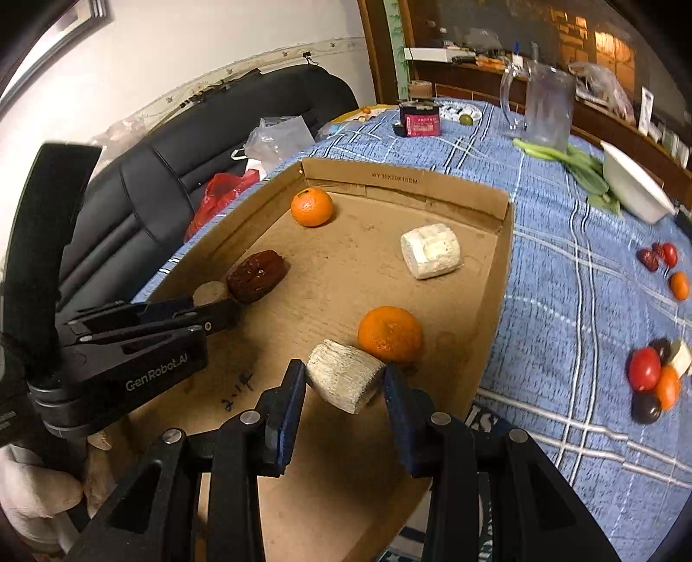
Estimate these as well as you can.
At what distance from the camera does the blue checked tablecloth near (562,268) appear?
roughly 15.6 centimetres
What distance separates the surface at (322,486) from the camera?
roughly 10.7 centimetres
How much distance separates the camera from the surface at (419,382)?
roughly 13.2 centimetres
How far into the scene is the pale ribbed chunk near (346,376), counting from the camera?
roughly 10.8 centimetres
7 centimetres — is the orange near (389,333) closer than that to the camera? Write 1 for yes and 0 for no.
0
